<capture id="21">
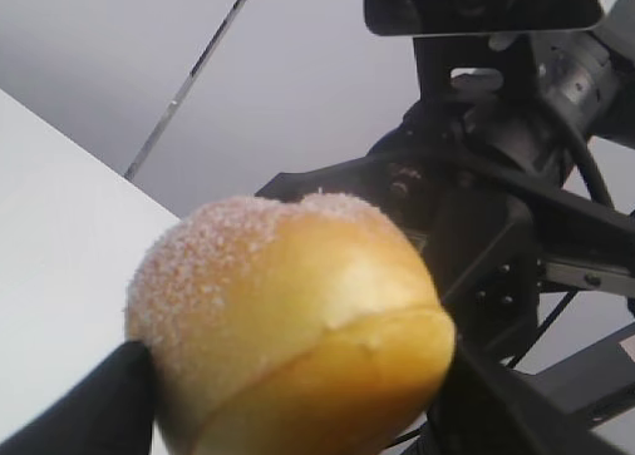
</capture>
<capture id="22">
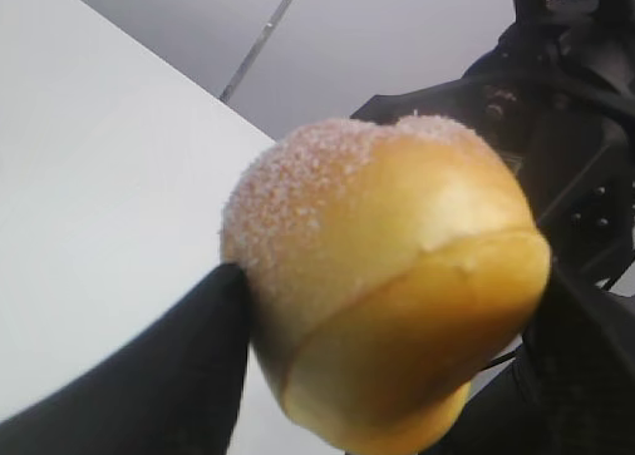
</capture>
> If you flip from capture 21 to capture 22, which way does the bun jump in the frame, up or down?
Up
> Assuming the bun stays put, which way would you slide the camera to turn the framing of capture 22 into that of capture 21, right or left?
Right
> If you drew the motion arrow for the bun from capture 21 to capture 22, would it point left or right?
Right
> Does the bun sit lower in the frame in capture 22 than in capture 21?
No
